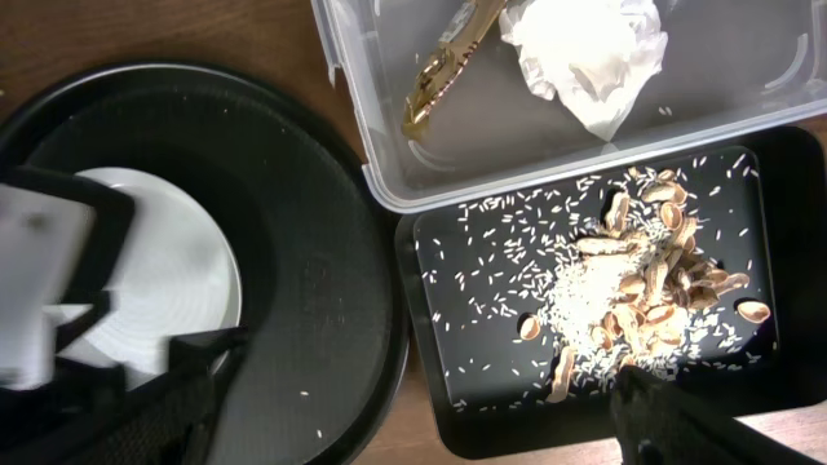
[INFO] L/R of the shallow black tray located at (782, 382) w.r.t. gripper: right
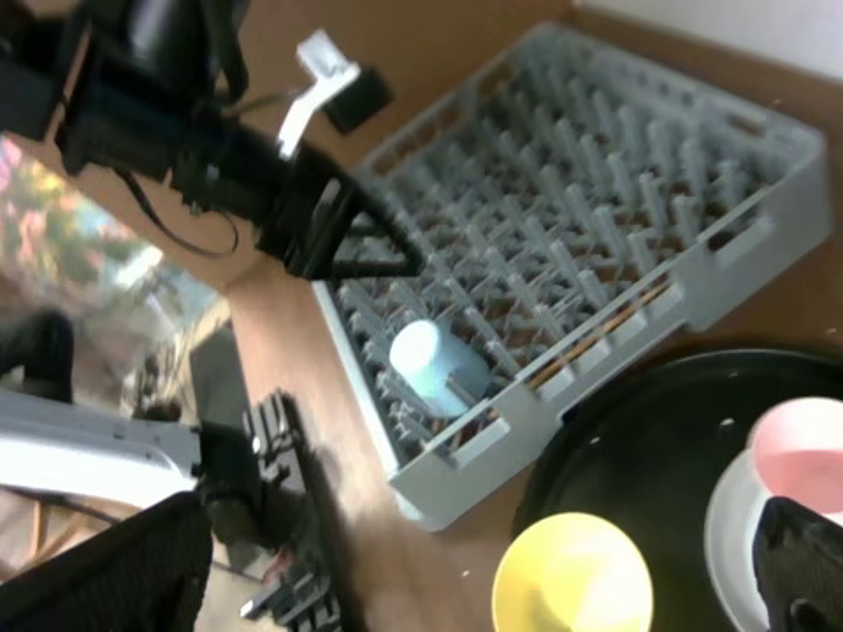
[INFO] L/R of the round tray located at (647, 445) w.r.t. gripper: right
